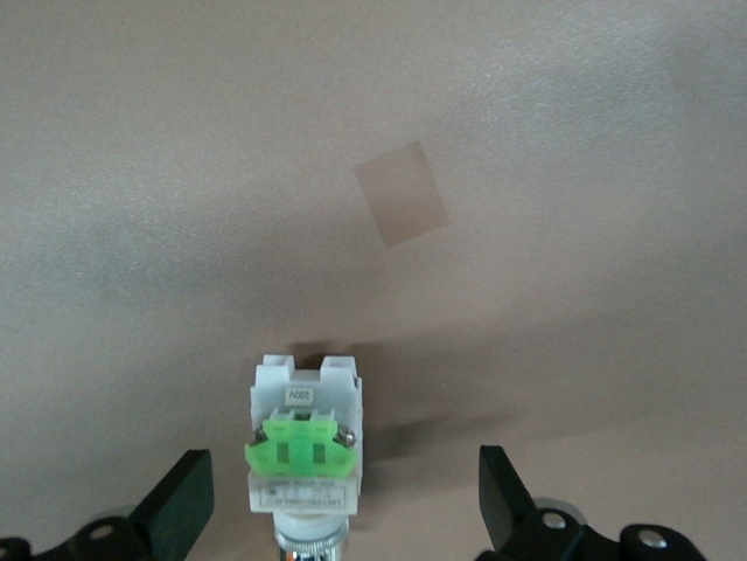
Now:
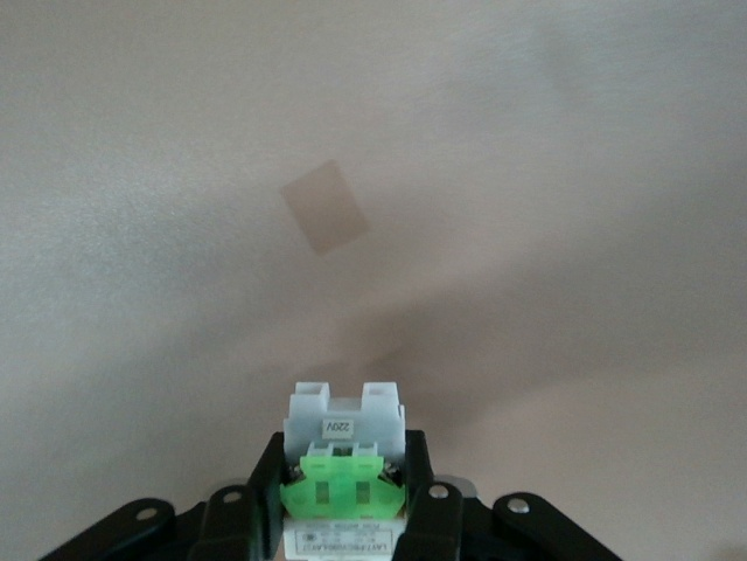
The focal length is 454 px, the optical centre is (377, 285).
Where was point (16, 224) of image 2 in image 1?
[53, 179]
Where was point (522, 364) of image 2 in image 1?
[596, 390]
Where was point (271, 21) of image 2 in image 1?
out of view
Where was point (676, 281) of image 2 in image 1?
out of view
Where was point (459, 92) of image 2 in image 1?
[566, 80]
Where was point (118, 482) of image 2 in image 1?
[126, 482]
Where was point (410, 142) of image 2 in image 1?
[505, 129]
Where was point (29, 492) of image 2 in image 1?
[24, 485]
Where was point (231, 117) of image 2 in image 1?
[310, 82]
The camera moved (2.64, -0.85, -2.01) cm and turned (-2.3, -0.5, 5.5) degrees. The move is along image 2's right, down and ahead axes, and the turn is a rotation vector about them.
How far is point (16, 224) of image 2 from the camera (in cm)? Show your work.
Same point in image 1: (53, 179)
Lens distortion: small
Corrected for the turn = (53, 179) rotated by (2.3, 0.5, -5.5) degrees = (47, 192)
Parallax in y = 192 - 224 = -32 px
Pixels from centre = 192 - 285 = -93 px
Depth = (focal length × move down - pixels from centre × move ahead) / parallax = (454 × (-0.85) - (-93) × (-2.01)) / (-32) = (-385.9 - 186.93) / (-32) = -572.83 / (-32) = 17.9 cm
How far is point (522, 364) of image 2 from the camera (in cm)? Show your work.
Same point in image 1: (596, 390)
Lens distortion: small
Corrected for the turn = (596, 390) rotated by (2.3, 0.5, -5.5) degrees = (607, 350)
Parallax in x = 607 - 522 = 85 px
Pixels from centre = 607 - 377 = 230 px
Depth = (focal length × move right - pixels from centre × move ahead) / parallax = (454 × 2.64 - 230 × (-2.01)) / 85 = (1198.56 - (-462.3)) / 85 = 1660.86 / 85 = 19.5 cm
